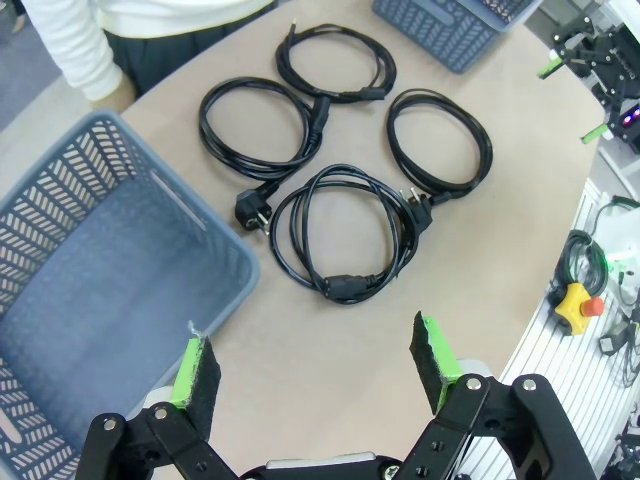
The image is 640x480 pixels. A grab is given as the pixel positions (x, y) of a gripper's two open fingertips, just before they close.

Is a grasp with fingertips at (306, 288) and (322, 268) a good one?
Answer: Yes

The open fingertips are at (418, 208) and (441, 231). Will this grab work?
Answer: No

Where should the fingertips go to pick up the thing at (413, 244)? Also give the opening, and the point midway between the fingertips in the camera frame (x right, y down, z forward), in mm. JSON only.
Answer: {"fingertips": [[381, 247], [405, 272]], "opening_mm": 42, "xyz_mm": [84, 17, 420]}

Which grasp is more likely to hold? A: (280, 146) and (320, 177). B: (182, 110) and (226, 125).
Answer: B

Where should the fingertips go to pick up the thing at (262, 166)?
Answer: [[227, 187], [263, 150]]

